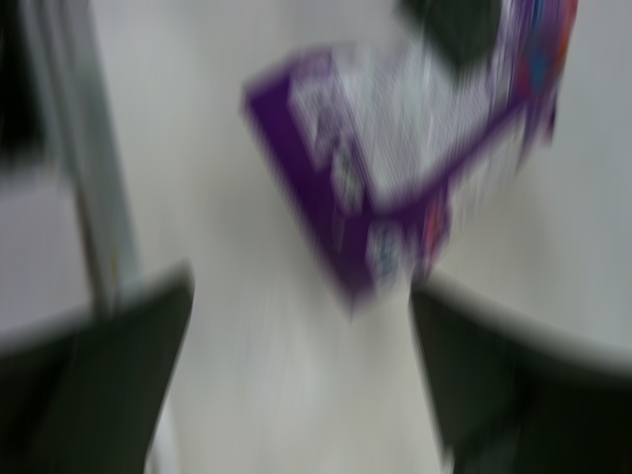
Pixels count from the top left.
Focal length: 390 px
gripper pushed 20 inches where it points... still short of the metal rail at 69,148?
No.
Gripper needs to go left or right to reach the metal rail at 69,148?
left
